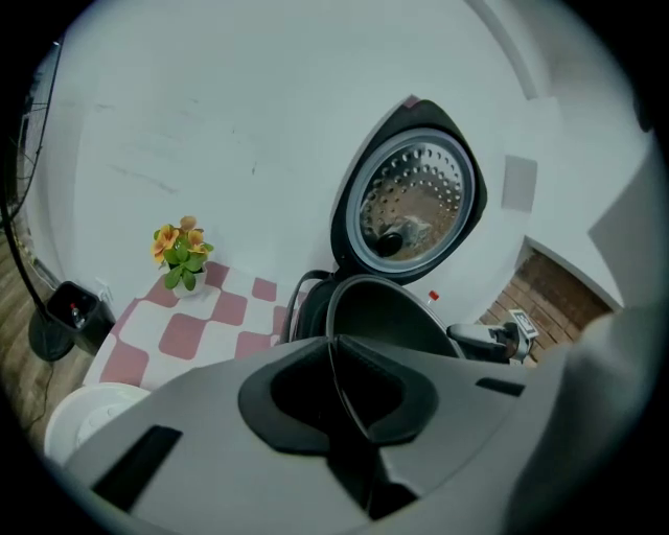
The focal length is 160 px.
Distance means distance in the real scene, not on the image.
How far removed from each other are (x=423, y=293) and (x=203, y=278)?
0.757 metres

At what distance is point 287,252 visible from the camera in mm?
398

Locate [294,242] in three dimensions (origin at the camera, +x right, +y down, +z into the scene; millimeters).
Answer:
(-93, -51, 389)

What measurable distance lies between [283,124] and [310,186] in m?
0.144

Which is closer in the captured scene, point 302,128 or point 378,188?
point 378,188

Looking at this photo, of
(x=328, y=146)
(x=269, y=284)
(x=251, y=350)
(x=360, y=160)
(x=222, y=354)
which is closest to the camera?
(x=360, y=160)

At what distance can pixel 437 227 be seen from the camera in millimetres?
243

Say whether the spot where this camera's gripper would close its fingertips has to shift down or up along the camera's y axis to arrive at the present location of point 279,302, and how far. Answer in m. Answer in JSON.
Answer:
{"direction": "down", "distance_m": 0.049}

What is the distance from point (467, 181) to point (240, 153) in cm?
42.3

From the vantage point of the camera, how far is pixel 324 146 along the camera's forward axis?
29.2 centimetres

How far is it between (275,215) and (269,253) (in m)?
0.100

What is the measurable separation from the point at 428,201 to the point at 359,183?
0.398ft

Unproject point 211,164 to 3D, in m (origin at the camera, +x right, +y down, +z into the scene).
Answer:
(-0.255, -0.211, 0.254)

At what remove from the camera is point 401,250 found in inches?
10.27

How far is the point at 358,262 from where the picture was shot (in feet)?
0.787

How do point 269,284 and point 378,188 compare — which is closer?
point 378,188

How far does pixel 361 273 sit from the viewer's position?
0.252 meters

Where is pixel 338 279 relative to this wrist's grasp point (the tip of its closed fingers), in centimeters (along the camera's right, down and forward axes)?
(0.3, -2.8, 13.5)

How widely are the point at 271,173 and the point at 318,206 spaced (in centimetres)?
12.7

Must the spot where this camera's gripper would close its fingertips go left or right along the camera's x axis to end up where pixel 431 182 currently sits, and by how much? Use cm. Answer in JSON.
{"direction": "right", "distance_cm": 13.6}

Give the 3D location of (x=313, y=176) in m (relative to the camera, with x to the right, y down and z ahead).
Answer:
(-0.040, -0.192, 0.319)

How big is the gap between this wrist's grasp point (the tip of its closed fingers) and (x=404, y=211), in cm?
19.6

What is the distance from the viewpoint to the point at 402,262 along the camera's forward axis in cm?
27.7

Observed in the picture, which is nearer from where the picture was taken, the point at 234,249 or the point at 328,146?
the point at 328,146

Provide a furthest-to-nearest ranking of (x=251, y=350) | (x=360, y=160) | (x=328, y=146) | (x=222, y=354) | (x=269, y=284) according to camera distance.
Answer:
(x=269, y=284) → (x=328, y=146) → (x=251, y=350) → (x=222, y=354) → (x=360, y=160)

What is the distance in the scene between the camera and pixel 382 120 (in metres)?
0.131

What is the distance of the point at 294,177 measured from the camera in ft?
1.024
